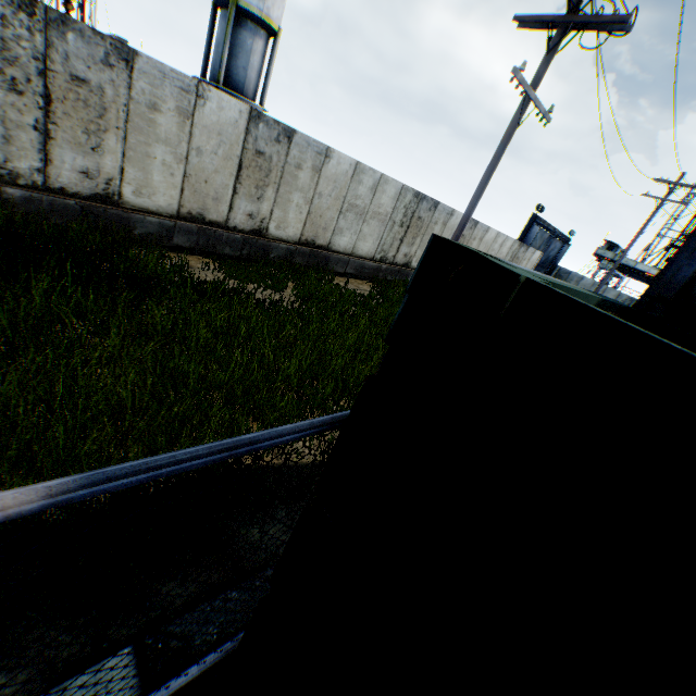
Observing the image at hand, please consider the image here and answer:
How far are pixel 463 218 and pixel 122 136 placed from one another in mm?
7666

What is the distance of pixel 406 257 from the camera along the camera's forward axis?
15.0m

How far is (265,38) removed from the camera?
2266cm

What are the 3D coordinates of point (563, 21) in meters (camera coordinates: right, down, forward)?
(4.26, -6.46, 6.88)

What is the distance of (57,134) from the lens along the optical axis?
21.4 feet

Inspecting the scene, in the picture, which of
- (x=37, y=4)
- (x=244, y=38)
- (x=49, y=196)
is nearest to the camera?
(x=37, y=4)

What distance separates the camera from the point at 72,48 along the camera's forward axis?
6.05 metres

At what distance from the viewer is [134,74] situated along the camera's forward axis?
264 inches

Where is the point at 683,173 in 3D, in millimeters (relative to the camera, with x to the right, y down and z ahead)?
(17730, -9224, 18391)

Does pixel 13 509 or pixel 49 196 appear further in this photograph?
pixel 49 196

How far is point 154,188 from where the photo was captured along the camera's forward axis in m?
7.94

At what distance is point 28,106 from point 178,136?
248cm

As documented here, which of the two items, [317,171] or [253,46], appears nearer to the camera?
[317,171]

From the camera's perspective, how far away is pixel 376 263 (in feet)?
45.9

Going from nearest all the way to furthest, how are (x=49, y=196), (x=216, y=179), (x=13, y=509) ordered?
(x=13, y=509) → (x=49, y=196) → (x=216, y=179)

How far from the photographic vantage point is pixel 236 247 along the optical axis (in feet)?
32.5

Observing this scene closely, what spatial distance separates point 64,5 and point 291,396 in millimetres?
75817

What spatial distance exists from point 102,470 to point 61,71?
8.56 metres

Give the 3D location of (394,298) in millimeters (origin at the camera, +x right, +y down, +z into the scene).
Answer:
(1607, -1721, 12102)

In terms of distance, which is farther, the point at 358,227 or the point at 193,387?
the point at 358,227

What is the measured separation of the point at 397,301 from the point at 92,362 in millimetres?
10161

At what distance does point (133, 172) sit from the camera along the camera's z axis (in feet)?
24.7

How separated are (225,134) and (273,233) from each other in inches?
111
